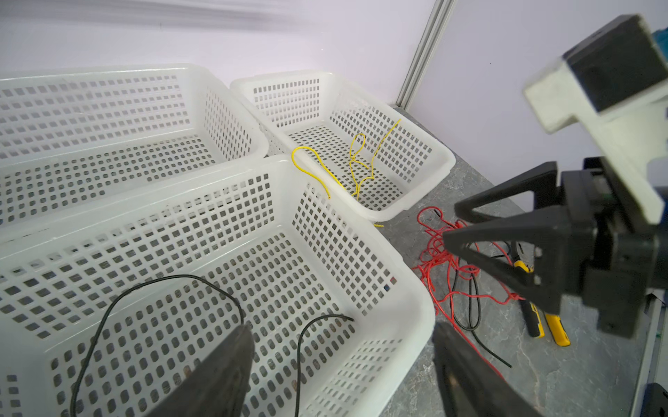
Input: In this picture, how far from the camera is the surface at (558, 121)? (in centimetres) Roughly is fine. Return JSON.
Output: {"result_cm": 13}
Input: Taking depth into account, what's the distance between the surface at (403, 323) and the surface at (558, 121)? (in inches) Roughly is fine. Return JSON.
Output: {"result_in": 8}
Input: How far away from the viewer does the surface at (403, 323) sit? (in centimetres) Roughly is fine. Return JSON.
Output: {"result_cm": 24}
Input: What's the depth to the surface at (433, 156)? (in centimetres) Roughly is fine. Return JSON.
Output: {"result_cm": 44}
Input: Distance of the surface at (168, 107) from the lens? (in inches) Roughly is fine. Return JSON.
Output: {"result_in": 16}
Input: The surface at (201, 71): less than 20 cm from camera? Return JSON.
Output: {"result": false}
